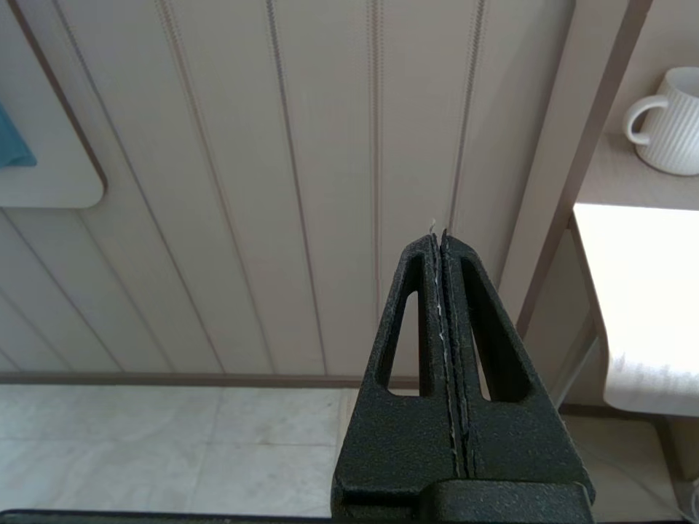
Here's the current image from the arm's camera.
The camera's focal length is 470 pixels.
the surface at (365, 271) depth (from camera) (centimetres)	91
farther item, the surface at (380, 242) vs the surface at (346, 314)	surface at (346, 314)
true distance the surface at (365, 271) to the surface at (380, 242) (centimetres)	8
lens-to-surface at (60, 126) distance (centimetres)	71
farther item, the surface at (391, 44) vs the surface at (299, 239)	surface at (299, 239)
